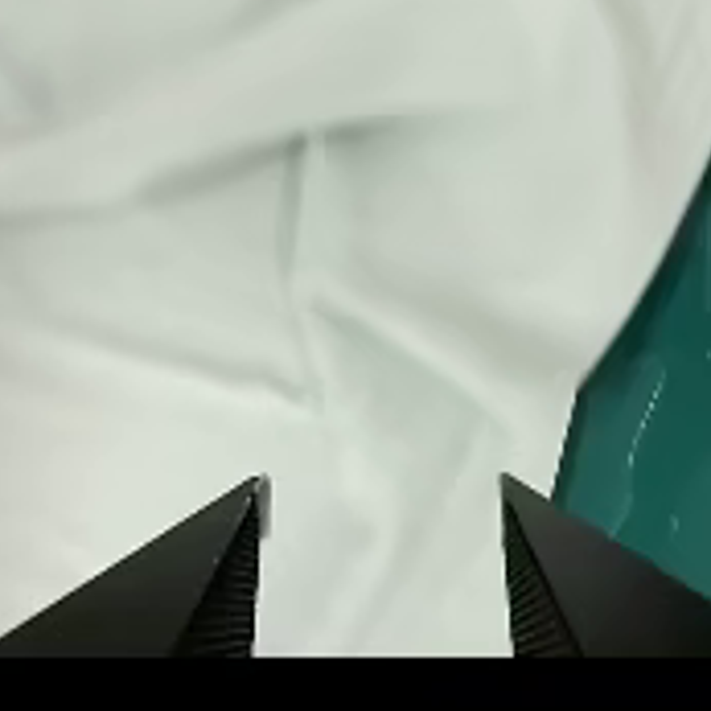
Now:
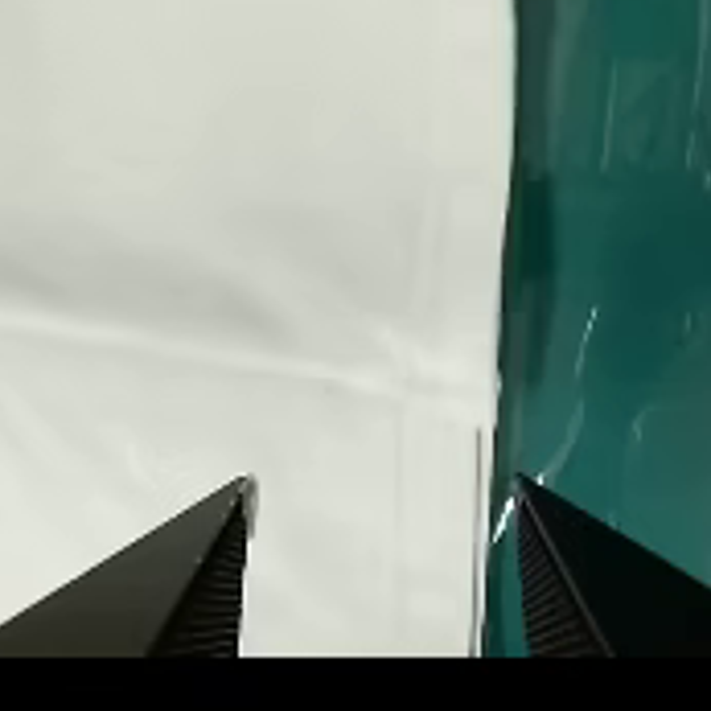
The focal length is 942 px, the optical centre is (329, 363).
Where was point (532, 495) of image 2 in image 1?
on the gripper
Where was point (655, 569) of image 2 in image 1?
on the gripper
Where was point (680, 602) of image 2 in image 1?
on the gripper
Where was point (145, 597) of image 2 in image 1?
on the gripper
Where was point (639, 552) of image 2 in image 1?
on the gripper
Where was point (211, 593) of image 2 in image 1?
on the gripper
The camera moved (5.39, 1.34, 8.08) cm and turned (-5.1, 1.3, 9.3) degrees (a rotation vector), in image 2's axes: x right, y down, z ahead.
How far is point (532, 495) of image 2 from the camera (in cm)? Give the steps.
In image 1: it moves with the camera, so can't triangulate
Depth ~ 15.9 cm
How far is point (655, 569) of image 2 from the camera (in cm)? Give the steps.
In image 1: it moves with the camera, so can't triangulate
Depth ~ 12.7 cm
